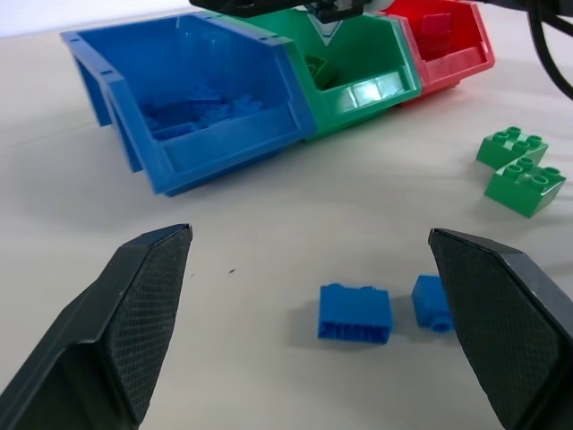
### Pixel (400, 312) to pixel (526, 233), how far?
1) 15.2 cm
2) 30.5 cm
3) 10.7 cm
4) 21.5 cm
3) 10.7 cm

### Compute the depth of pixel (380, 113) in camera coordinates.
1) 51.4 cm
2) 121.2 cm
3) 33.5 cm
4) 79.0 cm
3) 33.5 cm

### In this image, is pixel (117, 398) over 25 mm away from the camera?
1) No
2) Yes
2) Yes

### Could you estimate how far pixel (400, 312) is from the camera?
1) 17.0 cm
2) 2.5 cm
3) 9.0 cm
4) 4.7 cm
1) 17.0 cm

